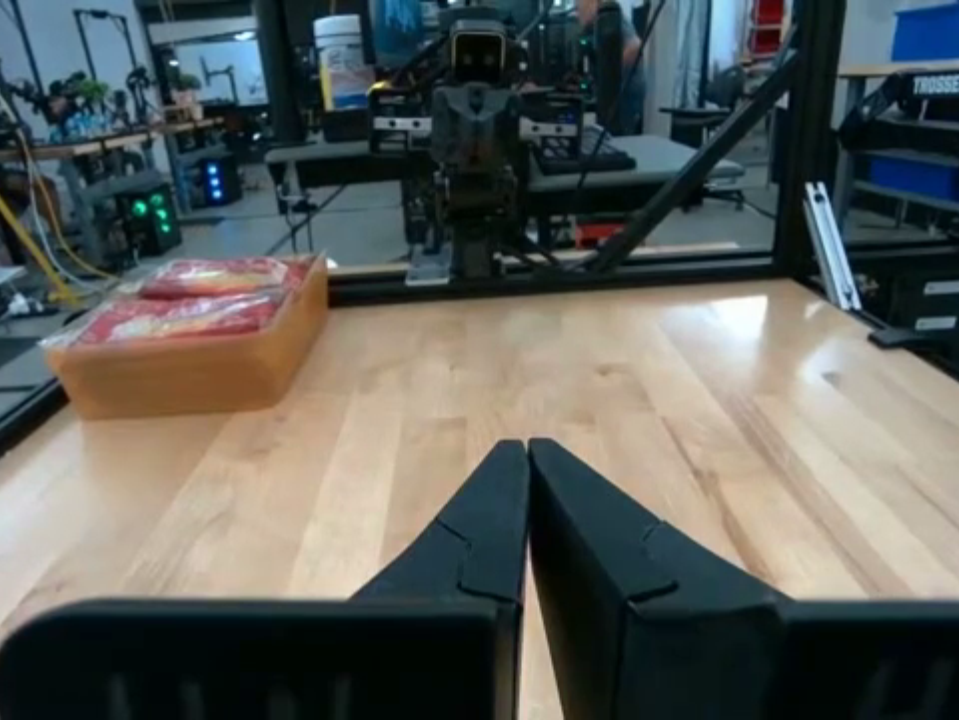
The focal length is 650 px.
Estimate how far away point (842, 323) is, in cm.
60.6
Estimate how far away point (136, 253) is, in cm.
459.4
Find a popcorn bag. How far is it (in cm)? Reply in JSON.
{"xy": [190, 347], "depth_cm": 49.6}
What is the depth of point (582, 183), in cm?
105.0
